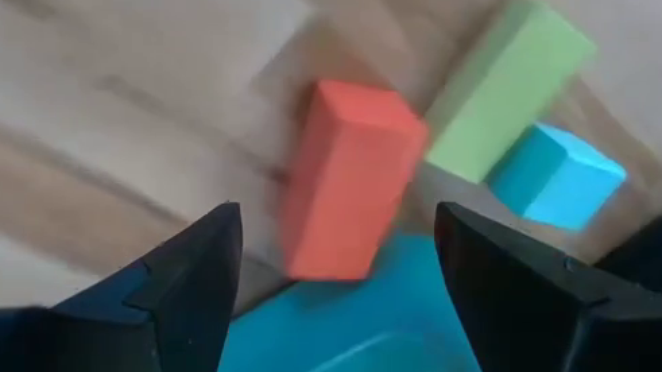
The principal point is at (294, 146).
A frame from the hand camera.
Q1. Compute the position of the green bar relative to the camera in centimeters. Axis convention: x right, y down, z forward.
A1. (6.9, -2.0, 14.7)

